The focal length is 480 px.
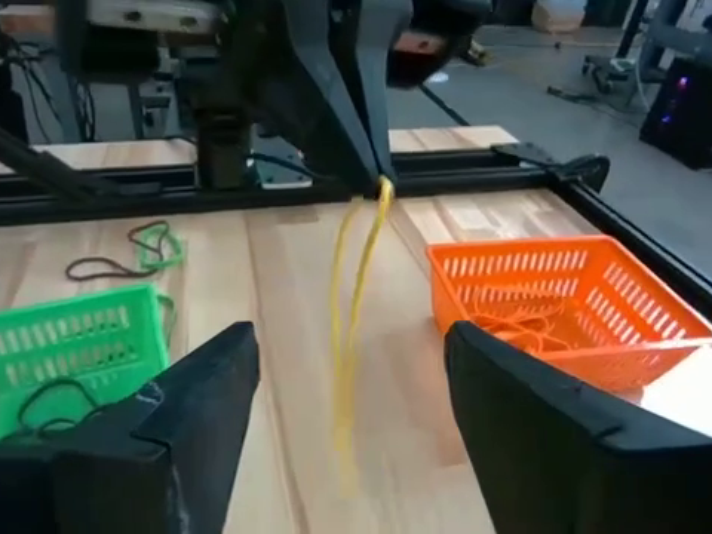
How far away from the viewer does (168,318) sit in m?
0.351

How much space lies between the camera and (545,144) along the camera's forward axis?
2.919 meters

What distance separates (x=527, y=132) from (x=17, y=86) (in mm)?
2693

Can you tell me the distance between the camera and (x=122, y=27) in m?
0.174

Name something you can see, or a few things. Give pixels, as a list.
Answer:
- yellow band (356, 303)

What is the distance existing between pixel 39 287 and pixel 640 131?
11.987 feet

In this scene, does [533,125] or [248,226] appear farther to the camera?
[533,125]

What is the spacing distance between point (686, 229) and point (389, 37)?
2.512m

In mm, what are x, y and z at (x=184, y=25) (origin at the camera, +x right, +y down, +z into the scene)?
(-65, -92, 177)

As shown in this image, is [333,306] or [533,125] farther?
[533,125]

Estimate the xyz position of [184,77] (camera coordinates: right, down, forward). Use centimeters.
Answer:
(-14.2, -15.6, 38.6)

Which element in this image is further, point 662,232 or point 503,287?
point 662,232

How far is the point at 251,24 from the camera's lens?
171 millimetres

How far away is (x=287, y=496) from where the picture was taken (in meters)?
0.255

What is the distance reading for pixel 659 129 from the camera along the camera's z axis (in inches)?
117.30

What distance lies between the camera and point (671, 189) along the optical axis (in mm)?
2577

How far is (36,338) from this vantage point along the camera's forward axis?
0.904 ft

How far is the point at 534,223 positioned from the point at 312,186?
0.229 metres
